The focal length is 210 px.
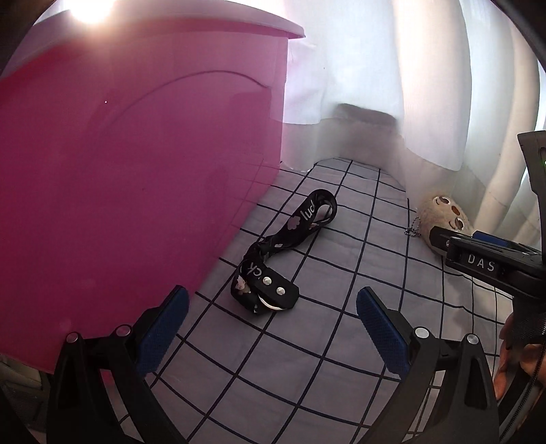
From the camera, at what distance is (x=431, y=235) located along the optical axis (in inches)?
6.20

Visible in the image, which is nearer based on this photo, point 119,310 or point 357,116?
point 119,310

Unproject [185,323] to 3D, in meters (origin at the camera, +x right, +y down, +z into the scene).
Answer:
(-0.069, 0.075, 0.143)

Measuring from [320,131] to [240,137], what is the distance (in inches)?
6.28

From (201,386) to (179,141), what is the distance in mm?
154

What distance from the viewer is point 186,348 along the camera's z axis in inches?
5.08

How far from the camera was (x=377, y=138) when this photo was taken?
0.864 feet

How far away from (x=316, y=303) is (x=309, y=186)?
0.495 ft

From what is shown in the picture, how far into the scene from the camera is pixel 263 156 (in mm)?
201

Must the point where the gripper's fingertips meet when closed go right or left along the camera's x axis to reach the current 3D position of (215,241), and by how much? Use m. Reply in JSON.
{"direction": "left", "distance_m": 0.047}

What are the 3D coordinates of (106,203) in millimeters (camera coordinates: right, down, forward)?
(-65, -10, 62)

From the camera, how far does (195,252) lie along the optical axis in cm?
14.3

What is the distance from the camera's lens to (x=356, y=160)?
0.304m

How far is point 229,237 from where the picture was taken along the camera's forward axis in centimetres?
19.3

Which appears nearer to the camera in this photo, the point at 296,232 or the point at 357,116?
the point at 296,232

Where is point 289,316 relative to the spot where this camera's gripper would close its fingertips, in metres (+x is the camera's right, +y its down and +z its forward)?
(0.012, 0.031, 0.017)

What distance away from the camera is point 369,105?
24.0 cm

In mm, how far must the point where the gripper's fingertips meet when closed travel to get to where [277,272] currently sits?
44

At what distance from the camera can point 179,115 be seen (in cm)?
8.1

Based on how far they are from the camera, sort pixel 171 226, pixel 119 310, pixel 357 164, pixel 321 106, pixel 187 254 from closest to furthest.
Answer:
pixel 119 310 → pixel 171 226 → pixel 187 254 → pixel 321 106 → pixel 357 164

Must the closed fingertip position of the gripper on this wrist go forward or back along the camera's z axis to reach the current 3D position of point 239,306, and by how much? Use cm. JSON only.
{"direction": "forward", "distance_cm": 2.3}

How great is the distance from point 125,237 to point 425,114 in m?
0.268

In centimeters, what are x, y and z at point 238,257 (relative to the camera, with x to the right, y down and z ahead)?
(-3.1, 2.5, 18.7)

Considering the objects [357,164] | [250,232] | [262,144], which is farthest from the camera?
[357,164]

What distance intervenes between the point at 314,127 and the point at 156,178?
0.219 meters

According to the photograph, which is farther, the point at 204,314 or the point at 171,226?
the point at 204,314

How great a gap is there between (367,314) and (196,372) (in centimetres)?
12.1
